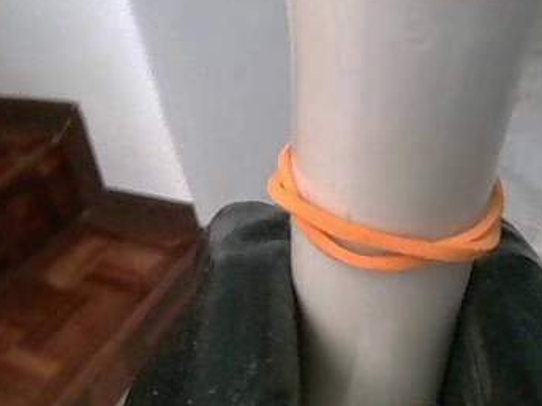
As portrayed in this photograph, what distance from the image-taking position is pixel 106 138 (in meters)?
1.043

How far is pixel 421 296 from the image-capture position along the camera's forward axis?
0.226 feet

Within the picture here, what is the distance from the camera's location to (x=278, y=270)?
7.8 cm

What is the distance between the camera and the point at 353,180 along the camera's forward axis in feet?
0.201

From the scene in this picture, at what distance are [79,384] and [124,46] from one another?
1.514ft

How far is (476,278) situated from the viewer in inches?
3.16

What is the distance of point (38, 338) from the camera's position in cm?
94.3

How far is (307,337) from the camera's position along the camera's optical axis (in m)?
0.077

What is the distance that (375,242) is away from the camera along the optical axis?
6.3 cm

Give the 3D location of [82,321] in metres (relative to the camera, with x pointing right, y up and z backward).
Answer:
(-0.270, -0.170, -0.957)

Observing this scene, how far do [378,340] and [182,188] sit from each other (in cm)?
97.3

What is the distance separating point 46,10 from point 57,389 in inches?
20.60

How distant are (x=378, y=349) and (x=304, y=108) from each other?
0.030m

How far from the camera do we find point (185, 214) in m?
1.063

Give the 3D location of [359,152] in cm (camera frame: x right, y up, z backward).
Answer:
(0.8, 0.5, -6.0)

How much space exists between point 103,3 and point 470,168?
0.888 m

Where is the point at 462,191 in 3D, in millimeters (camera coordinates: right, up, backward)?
(19, 1, -62)
